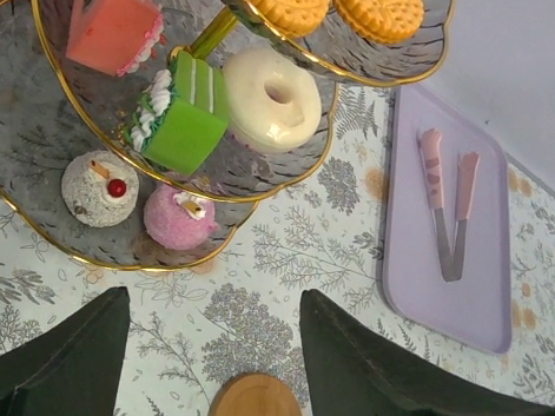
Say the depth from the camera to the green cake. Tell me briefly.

I'd say 25.0 centimeters.

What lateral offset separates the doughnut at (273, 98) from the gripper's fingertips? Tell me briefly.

Estimate: 3.3 centimeters to the right.

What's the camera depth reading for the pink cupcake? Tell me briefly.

Roughly 37.3 centimeters from the viewpoint.

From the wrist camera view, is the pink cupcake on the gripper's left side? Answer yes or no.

Yes.

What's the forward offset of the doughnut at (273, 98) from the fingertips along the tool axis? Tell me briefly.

Around 17.9 centimeters forward.

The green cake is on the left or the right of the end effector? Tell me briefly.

The green cake? left.

